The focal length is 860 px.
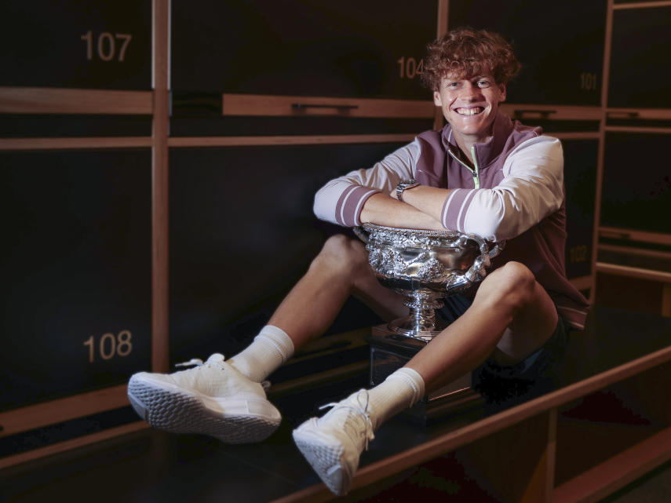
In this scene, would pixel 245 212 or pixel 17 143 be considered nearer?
pixel 17 143

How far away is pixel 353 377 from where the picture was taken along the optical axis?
7.05 feet

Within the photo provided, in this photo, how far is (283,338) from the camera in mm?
1839

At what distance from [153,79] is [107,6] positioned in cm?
17

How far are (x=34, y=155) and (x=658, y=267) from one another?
8.37 feet

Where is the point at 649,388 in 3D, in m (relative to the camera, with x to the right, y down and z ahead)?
(0.94, 0.41, 2.55)

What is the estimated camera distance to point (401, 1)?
7.20 ft

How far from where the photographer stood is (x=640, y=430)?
2492 mm

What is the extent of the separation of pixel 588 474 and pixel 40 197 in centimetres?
149

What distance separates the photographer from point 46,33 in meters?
1.53

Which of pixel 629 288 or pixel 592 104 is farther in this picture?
pixel 629 288

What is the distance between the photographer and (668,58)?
3.59m

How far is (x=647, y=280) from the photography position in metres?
3.31

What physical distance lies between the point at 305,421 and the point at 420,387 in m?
0.23

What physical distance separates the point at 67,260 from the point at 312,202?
671 millimetres

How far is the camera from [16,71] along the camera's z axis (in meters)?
1.51

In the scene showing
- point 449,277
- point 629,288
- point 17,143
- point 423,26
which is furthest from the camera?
point 629,288

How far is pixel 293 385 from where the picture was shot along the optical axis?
207 cm

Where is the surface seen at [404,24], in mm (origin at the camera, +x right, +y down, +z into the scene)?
(178, -586, 2218)

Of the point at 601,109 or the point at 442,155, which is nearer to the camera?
the point at 442,155

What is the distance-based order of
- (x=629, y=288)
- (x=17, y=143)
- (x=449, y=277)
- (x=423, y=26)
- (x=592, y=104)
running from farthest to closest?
(x=629, y=288), (x=592, y=104), (x=423, y=26), (x=449, y=277), (x=17, y=143)

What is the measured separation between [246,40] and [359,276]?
0.59 meters

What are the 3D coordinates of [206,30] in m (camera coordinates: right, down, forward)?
(-0.27, -0.46, 1.78)
